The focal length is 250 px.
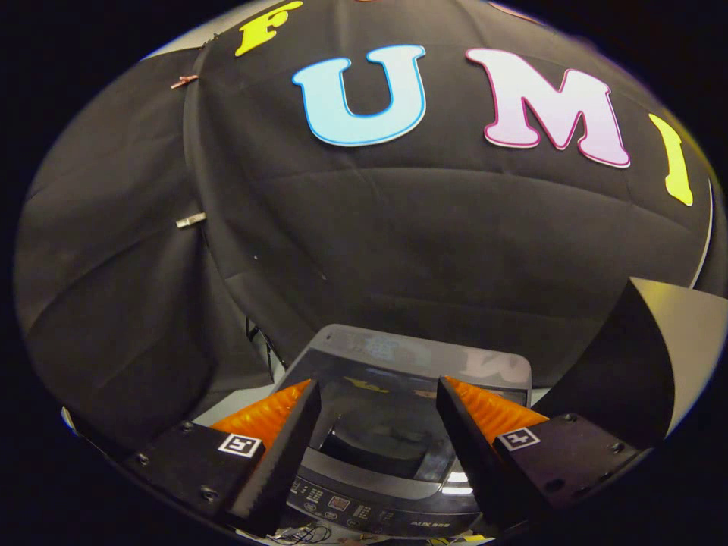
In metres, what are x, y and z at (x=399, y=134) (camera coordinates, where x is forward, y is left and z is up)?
(0.451, -0.070, 0.342)

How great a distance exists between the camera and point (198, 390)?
88.6 centimetres

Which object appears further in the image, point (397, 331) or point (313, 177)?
point (397, 331)

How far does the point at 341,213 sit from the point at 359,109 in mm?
305

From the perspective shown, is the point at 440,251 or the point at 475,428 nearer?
the point at 475,428

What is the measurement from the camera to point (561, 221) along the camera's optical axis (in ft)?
1.307

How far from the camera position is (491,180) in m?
0.430

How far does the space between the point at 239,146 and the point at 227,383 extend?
4.038 ft

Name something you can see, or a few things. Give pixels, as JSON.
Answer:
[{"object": "dark control panel", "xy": [371, 516]}, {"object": "washing machine", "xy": [386, 486]}]

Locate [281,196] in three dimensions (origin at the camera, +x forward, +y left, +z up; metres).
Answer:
(0.654, 0.236, 0.250)

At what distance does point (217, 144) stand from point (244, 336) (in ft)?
3.032

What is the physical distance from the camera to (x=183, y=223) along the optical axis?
69.0 centimetres

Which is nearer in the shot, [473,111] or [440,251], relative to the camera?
[473,111]

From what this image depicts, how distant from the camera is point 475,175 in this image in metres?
0.439

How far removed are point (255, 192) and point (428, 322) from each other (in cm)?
69.1

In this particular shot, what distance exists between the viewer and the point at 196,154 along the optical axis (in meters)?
0.625

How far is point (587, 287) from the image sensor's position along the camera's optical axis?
1.411ft

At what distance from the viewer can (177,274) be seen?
718 mm
